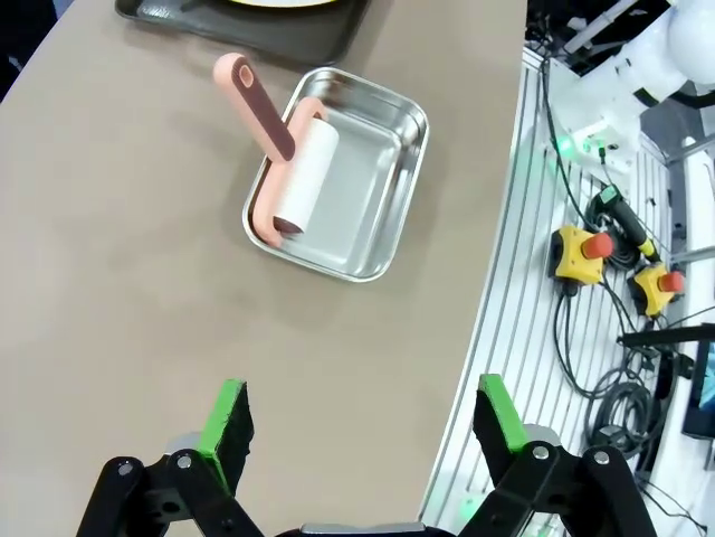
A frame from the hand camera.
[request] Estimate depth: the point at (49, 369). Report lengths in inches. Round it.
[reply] Approx. 11in
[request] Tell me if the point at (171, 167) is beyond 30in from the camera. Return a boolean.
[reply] False
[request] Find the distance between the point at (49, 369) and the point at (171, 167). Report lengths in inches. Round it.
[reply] Approx. 9in
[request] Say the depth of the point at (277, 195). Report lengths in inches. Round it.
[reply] Approx. 12in
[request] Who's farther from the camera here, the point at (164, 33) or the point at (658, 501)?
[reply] The point at (658, 501)
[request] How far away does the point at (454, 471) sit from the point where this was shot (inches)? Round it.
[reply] Approx. 20in
